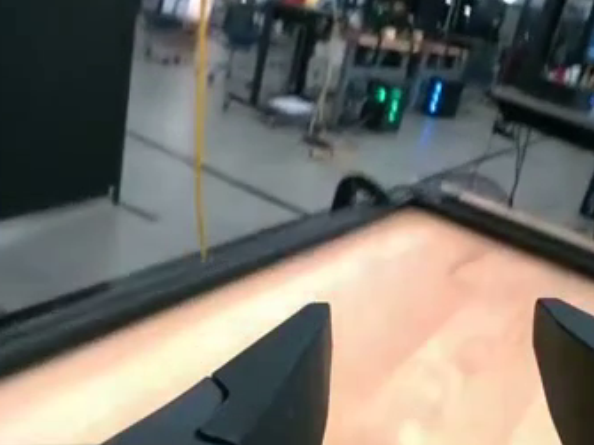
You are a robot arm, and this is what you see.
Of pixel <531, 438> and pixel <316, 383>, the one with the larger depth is pixel <531, 438>.
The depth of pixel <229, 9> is 4.56 meters.
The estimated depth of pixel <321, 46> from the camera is 4.53 meters.
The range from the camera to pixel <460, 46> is 4.54 meters.
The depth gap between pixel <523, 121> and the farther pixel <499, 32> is 2.99 meters.
